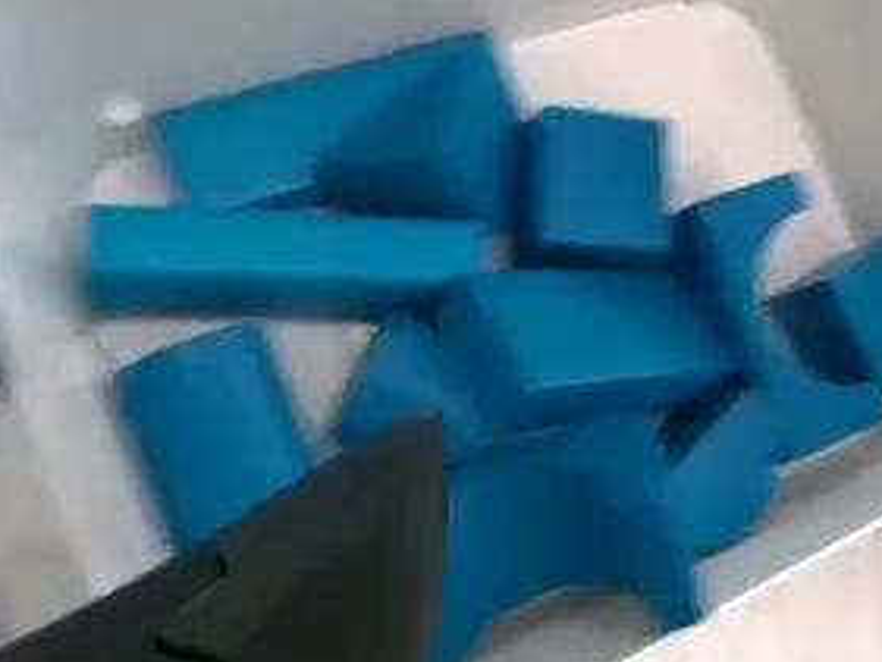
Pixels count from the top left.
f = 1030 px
Suppose the image is mirrored so that its top and bottom trade places. Is the matt blue cube block at x=597, y=218 then on the right or left side?
Right

Gust hitting the matt blue cube block at x=597, y=218 on its outward-facing side: would it move left or right in the photo?
Left

